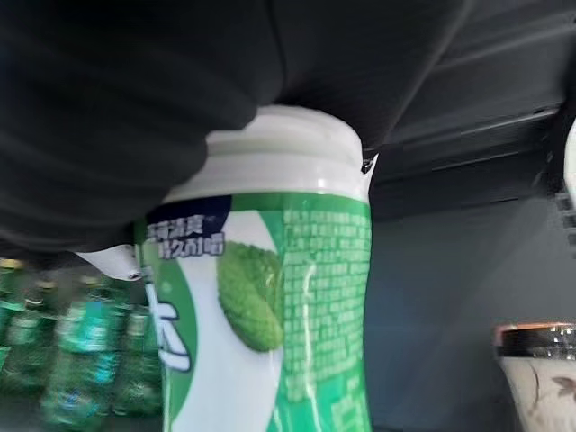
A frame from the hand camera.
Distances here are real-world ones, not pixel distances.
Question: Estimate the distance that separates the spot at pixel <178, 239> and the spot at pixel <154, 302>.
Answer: About 1.9 centimetres.

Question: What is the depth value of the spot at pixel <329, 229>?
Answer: About 7.4 centimetres.

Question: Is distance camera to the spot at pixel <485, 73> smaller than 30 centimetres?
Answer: Yep.

